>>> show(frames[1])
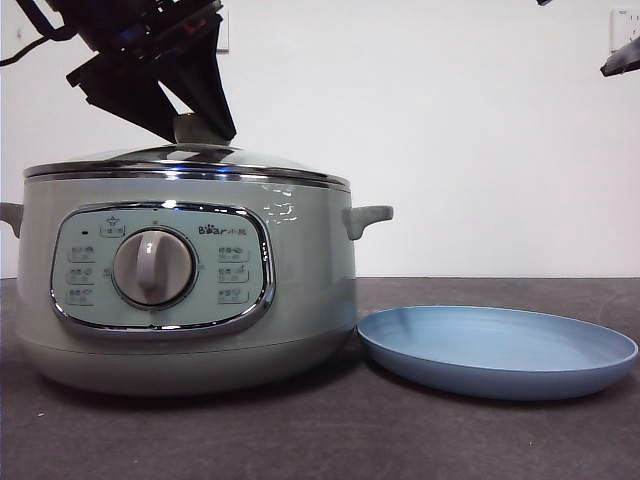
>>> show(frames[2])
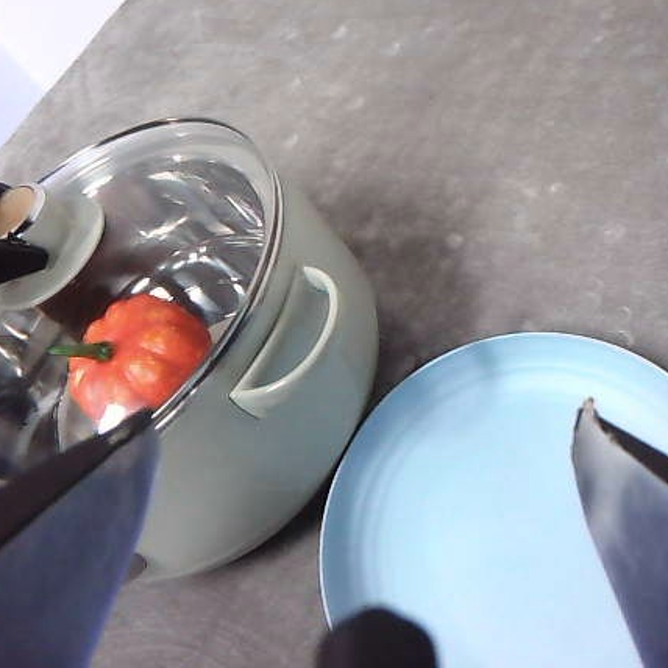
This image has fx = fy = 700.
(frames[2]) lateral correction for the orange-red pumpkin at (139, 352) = left
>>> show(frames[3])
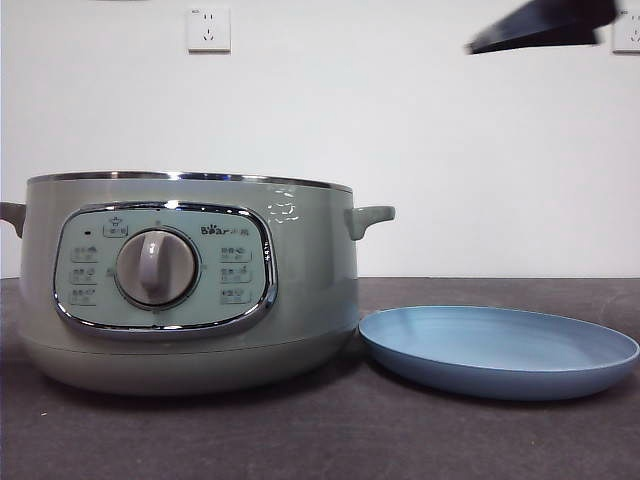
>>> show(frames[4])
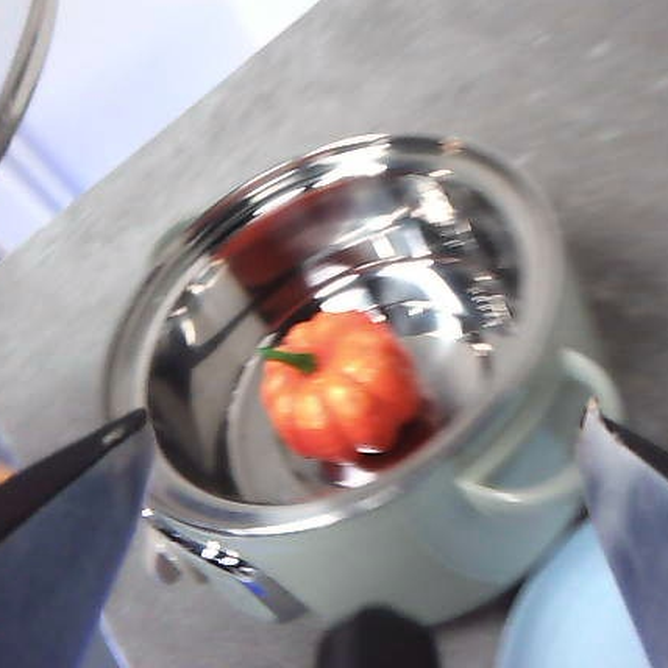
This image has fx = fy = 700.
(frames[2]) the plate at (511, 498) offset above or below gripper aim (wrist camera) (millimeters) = down 152
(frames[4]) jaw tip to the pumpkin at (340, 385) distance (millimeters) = 206
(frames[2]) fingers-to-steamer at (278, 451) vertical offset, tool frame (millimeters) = down 123
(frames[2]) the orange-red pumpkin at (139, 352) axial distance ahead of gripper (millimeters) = 224
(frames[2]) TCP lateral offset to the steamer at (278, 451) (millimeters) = left 42
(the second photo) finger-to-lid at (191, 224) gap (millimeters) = 349
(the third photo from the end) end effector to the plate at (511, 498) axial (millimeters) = 176
